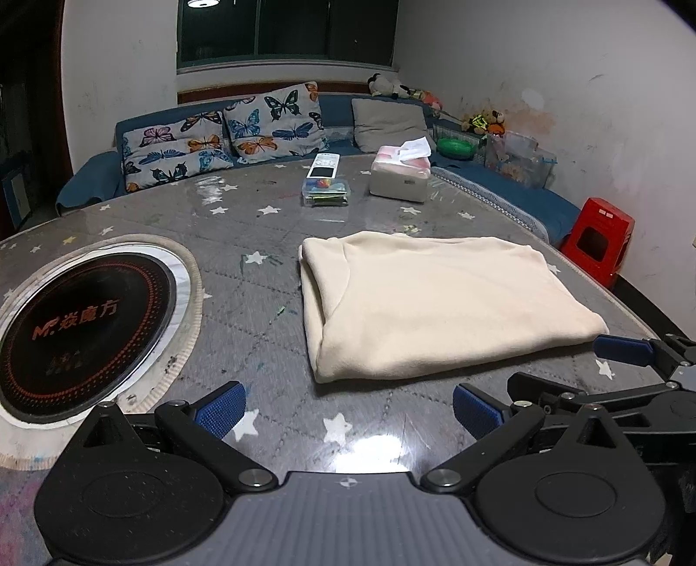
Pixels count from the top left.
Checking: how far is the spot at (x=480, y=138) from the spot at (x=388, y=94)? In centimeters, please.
Around 78.5 centimeters, point to point.
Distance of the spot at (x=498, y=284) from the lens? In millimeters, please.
Close to 274 millimeters.
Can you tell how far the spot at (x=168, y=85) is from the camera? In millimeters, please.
Somewhere near 1425 millimeters.
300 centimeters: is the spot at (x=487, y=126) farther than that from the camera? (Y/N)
N
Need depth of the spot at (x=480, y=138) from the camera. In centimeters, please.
Approximately 188.5 centimeters.
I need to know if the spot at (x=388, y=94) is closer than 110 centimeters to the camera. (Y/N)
N
